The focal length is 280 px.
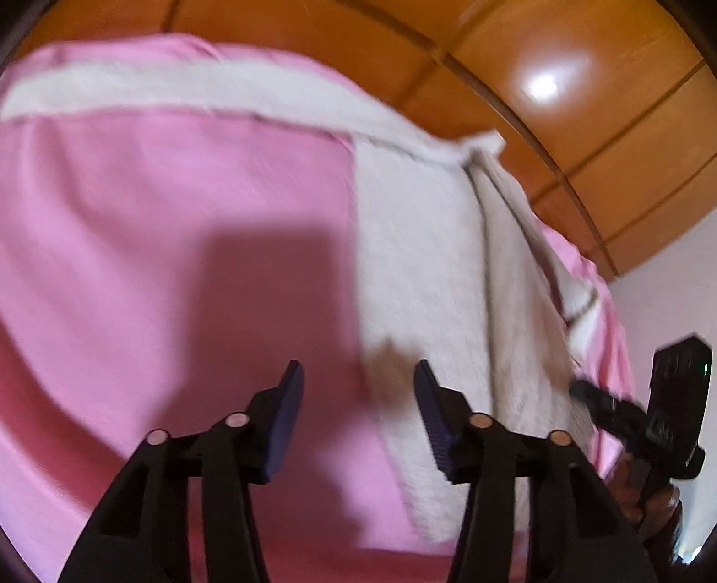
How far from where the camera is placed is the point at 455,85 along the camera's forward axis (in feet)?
1.04

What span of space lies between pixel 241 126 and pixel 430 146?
0.19m

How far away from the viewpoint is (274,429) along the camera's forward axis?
73mm

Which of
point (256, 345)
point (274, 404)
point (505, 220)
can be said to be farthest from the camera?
point (505, 220)

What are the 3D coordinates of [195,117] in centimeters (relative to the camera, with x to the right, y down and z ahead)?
(-11.3, -12.2, 14.3)

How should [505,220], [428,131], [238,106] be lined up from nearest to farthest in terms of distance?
1. [238,106]
2. [505,220]
3. [428,131]

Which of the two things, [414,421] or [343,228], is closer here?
[414,421]

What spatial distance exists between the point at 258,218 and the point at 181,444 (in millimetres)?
117

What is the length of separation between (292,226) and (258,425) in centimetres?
11.1

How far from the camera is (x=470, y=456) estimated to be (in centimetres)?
6.5

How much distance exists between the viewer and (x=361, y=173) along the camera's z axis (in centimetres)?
19.7

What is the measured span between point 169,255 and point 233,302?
39 mm

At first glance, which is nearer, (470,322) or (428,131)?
(470,322)

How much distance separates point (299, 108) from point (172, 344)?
0.19 metres

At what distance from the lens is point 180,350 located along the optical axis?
0.09 metres

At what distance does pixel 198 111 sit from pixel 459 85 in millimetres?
362

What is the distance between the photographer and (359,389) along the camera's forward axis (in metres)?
0.13

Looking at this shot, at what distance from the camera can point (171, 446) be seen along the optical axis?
0.196ft

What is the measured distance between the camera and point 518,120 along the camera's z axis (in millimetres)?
348

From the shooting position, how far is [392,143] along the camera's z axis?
0.704ft

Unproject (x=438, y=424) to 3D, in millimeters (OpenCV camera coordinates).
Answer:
(26, 44, 82)

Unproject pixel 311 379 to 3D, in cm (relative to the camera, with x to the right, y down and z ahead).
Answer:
(-2.1, 4.0, 12.1)

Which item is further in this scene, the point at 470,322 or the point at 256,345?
the point at 470,322
